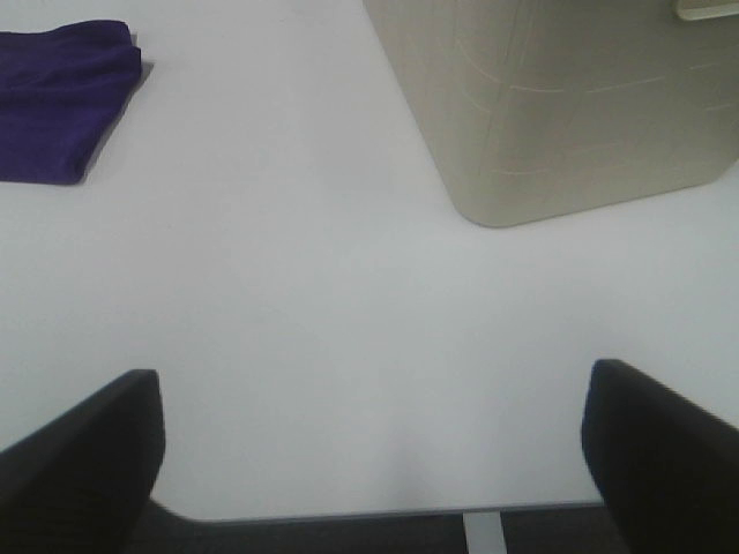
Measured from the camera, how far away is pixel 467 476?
32.0 cm

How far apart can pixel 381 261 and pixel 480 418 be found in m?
0.121

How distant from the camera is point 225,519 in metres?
0.307

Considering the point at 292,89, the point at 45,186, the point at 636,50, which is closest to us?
the point at 636,50

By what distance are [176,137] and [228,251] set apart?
119 mm

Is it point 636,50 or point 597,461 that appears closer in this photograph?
point 597,461

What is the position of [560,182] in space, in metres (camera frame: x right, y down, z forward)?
(0.123, -0.048, 0.373)

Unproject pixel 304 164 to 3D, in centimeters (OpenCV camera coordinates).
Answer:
(-5.0, -7.1, 44.1)

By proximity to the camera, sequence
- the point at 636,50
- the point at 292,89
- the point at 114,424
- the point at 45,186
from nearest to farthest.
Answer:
the point at 114,424
the point at 636,50
the point at 45,186
the point at 292,89

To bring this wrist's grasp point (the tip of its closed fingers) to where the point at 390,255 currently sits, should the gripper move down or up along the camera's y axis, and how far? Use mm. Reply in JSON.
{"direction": "up", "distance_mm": 32}

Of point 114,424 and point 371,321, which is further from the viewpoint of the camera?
point 371,321

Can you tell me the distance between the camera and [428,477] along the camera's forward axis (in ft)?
1.047

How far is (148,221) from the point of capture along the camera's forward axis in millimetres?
411

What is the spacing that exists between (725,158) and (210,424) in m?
0.383

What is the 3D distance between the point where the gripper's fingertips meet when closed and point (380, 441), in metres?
0.222

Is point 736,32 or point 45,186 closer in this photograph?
point 736,32

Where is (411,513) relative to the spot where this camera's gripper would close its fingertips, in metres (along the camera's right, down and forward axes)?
(0.022, 0.105, 0.189)

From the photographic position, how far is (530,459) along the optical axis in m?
0.325

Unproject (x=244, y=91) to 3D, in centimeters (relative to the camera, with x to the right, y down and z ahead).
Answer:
(-10.4, -13.8, 48.3)

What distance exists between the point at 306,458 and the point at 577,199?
0.807 ft

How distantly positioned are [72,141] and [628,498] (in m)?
0.446

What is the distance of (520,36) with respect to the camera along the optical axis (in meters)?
0.267

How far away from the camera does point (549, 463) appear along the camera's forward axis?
0.324m

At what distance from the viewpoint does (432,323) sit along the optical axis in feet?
1.211

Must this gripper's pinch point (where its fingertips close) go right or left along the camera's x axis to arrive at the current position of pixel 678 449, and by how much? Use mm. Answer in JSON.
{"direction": "right", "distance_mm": 47}

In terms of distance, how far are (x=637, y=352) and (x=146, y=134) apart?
387 millimetres

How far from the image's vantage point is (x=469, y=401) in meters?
0.342
